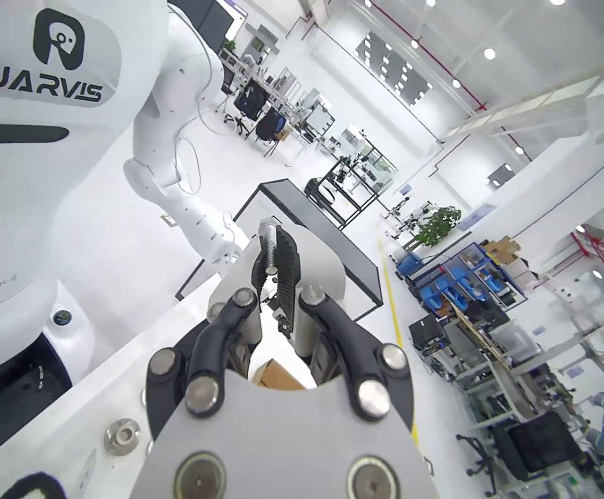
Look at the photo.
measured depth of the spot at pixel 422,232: 519 cm
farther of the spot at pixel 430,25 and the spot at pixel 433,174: the spot at pixel 433,174
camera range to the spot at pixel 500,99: 447 cm
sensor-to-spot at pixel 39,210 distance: 23 cm
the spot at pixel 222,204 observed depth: 235 cm
